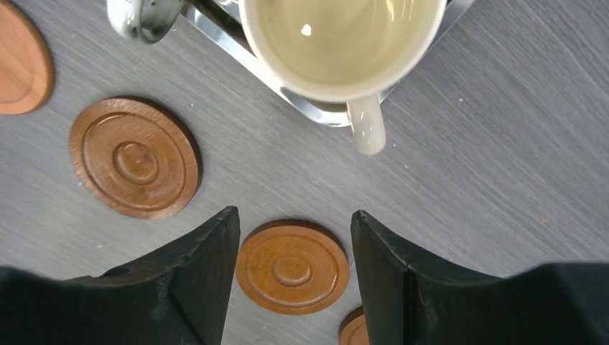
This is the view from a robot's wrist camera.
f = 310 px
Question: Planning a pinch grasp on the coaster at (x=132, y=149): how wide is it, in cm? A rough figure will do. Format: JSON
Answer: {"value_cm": 11}

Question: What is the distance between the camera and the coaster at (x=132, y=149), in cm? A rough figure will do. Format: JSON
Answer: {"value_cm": 26}

